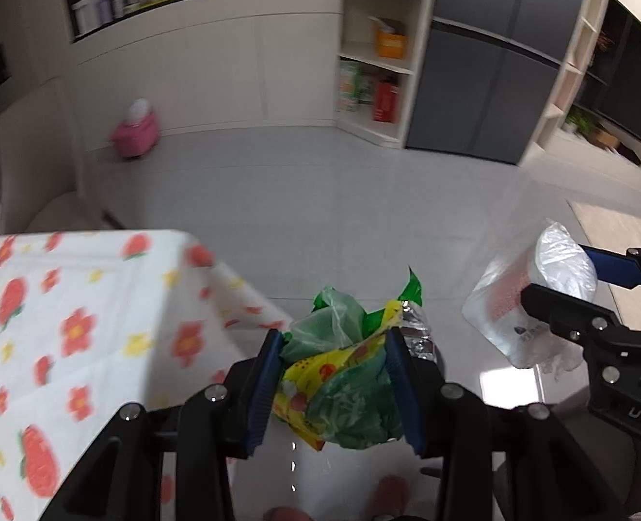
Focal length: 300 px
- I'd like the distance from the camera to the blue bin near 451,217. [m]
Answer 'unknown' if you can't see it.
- unknown
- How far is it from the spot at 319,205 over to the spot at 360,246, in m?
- ~0.3 m.
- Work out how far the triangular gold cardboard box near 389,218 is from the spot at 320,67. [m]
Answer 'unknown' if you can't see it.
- unknown
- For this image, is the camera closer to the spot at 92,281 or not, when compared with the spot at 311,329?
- No.
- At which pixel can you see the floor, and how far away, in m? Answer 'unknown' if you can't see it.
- 332,201, 1.3 m
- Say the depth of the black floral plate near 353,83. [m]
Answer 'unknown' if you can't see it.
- unknown
